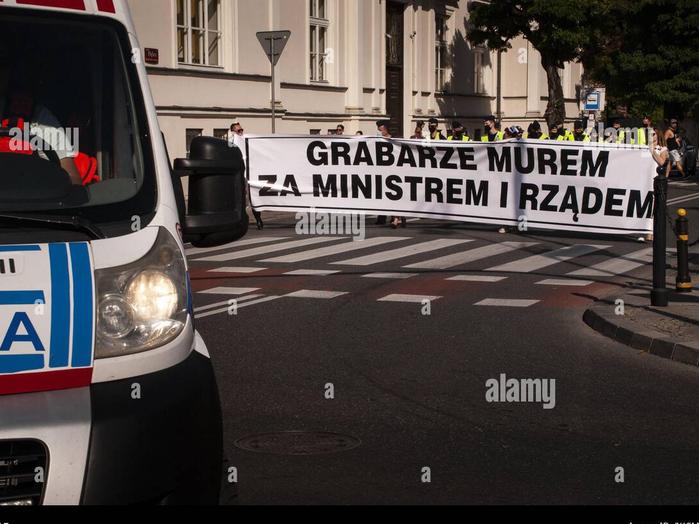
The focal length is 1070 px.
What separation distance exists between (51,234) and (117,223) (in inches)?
9.8

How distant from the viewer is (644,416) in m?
6.78

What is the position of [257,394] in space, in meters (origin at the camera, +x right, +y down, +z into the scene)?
(-0.63, 0.91, 7.31)

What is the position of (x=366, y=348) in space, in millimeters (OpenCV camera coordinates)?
(144, 727, 9002)

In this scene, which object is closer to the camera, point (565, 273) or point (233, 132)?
point (565, 273)

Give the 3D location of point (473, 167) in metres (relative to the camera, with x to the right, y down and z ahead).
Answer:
(2.03, -1.54, 17.50)

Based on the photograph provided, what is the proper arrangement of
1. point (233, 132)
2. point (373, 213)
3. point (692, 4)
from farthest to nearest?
point (692, 4)
point (233, 132)
point (373, 213)

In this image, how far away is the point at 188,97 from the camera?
2579cm

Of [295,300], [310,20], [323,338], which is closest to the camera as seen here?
[323,338]

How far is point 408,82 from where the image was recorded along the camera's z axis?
38.0m

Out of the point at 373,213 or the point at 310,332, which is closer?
the point at 310,332

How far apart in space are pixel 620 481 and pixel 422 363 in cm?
313

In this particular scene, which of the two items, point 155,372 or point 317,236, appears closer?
point 155,372

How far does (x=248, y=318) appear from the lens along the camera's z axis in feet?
34.3

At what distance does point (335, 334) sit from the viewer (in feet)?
31.5

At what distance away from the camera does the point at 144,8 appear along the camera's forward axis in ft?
79.6

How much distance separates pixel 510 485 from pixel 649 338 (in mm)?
4034

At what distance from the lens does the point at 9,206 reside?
3.67 m

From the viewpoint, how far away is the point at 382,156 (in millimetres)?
17969

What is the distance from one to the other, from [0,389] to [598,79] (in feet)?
179

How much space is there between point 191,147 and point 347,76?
29957 mm

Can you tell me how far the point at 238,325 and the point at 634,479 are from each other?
530 cm

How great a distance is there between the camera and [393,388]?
749 cm
